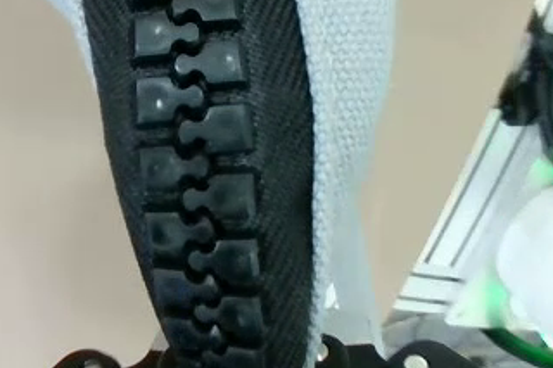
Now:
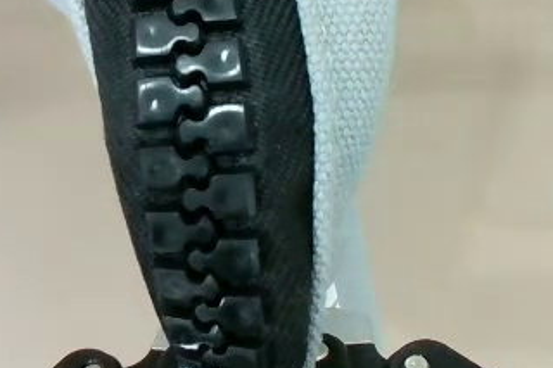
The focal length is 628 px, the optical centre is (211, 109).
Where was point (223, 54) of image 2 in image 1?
moved
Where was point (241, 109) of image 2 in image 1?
moved
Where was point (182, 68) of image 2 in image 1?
moved
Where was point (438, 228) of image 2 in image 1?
hidden
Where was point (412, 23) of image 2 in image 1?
out of view
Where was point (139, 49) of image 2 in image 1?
moved
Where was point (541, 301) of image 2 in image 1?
hidden
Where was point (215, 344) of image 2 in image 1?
on the gripper
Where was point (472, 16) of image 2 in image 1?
out of view
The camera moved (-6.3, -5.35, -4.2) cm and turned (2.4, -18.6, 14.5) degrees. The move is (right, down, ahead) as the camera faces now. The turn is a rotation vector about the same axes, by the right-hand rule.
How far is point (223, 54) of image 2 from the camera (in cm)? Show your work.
Match in image 1: it moved, so can't triangulate
Depth ~ 6.7 cm
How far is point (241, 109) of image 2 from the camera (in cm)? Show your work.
Match in image 1: it moved, so can't triangulate
Depth ~ 6.7 cm
